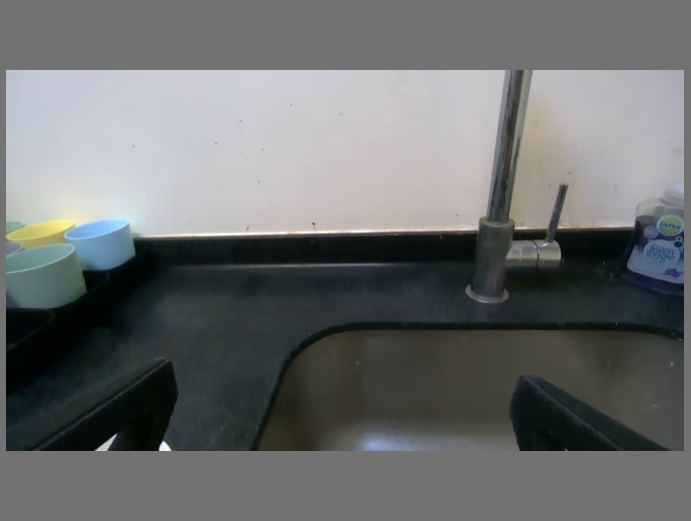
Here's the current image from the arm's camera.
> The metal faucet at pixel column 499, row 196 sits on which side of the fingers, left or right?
Right
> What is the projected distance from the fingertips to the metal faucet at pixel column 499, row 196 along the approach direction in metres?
0.314 metres
